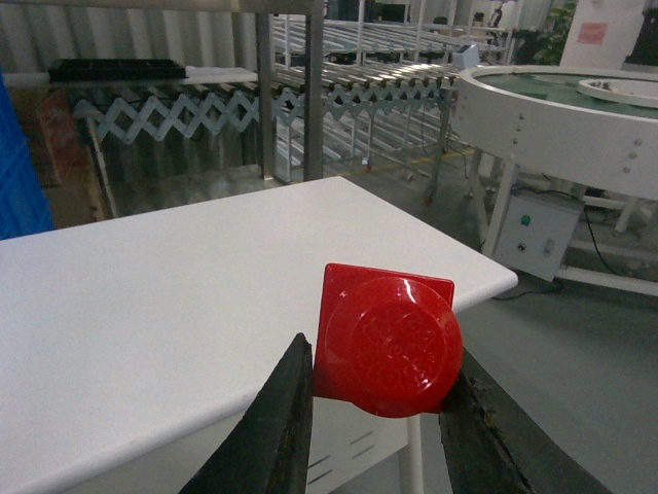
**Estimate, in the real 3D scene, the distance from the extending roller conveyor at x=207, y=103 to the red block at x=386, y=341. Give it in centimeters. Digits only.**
179.1

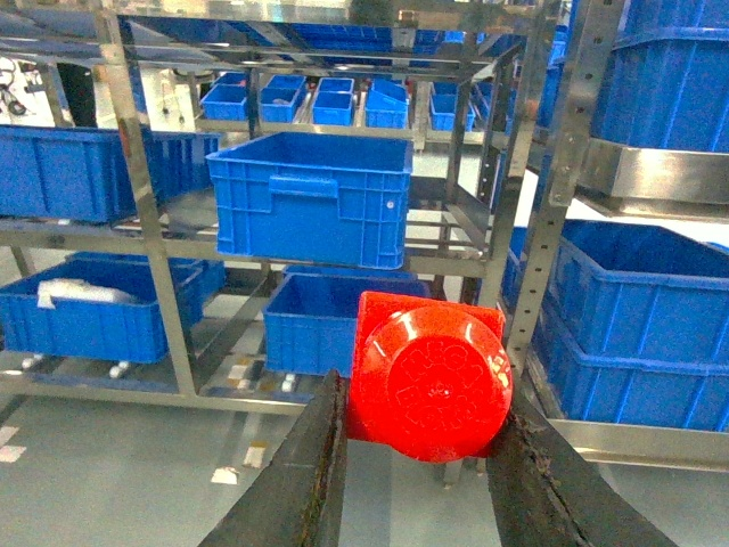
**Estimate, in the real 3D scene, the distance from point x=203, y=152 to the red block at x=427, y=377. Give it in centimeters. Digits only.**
145.6

